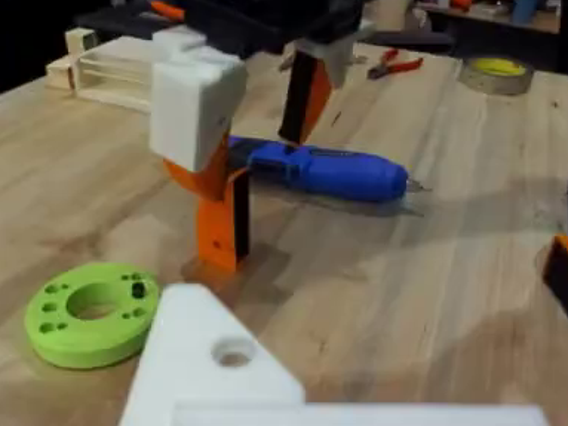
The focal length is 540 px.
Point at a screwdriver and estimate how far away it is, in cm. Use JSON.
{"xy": [313, 168], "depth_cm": 51.3}
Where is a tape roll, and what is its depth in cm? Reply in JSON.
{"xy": [499, 73], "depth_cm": 79.5}
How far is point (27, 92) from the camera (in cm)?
71.2
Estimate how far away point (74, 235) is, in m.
0.462
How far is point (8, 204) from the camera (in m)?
0.496
